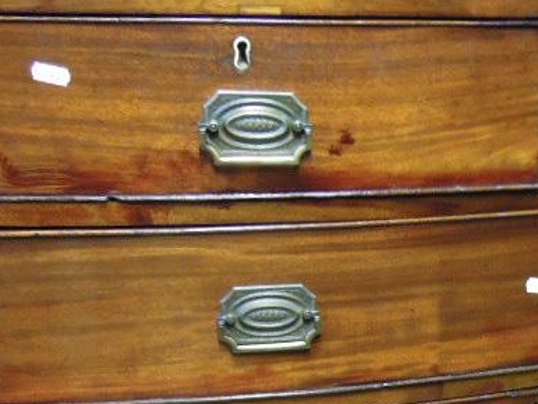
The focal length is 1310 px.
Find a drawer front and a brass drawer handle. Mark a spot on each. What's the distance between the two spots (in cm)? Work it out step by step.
Drawer front: pixel (397, 294), depth: about 120.2 cm
Brass drawer handle: pixel (255, 130), depth: about 110.6 cm
Gap in the image plane: about 17.8 cm
Depth gap = 120.2 - 110.6 = 9.6 cm
Straight-line distance = sqrt(gap in the image plane^2 + depth gap^2) = sqrt(17.8^2 + 9.6^2) = 20.2 cm
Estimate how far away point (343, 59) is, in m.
1.107
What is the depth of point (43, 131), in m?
1.079
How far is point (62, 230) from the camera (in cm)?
111.2
